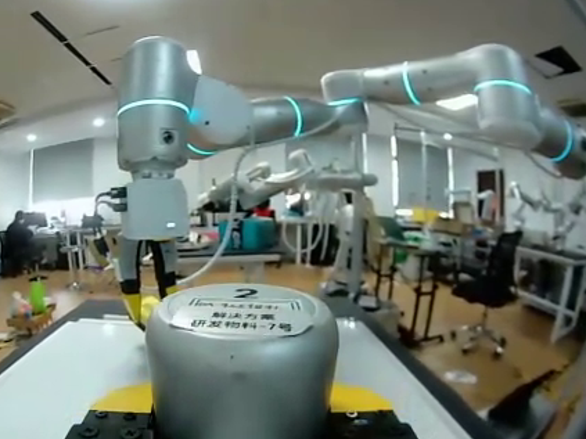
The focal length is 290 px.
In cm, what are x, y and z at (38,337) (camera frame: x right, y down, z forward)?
(-46.3, 20.3, 35.3)

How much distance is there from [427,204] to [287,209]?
2.37m

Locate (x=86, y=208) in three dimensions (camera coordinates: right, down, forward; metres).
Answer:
(-3.585, -0.312, 4.249)

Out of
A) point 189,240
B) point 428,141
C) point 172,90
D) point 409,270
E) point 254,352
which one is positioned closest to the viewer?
point 254,352

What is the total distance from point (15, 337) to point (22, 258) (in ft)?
10.09

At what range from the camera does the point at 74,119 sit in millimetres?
3498

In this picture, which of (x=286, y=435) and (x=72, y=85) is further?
(x=72, y=85)

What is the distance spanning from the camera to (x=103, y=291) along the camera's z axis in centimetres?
303.5

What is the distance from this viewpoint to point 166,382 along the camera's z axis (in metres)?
0.06

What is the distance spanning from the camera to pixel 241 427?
58mm

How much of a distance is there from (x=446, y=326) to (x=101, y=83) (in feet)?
14.95

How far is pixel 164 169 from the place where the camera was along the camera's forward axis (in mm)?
343

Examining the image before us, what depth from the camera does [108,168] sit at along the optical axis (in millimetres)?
4394

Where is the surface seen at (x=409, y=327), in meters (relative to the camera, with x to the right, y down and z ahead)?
(1.013, 0.867, 2.228)

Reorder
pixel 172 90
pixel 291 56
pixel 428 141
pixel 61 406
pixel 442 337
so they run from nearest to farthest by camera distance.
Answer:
pixel 61 406 → pixel 172 90 → pixel 442 337 → pixel 291 56 → pixel 428 141

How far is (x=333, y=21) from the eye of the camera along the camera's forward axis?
221.8cm

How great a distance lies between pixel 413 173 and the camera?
4.75 m

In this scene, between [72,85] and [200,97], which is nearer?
[200,97]

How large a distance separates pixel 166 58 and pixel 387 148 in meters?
4.98

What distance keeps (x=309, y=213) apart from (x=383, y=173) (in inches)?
59.47

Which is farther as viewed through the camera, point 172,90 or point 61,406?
point 172,90

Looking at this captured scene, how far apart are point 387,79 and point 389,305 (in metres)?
1.79

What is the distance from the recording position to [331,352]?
7.4 centimetres
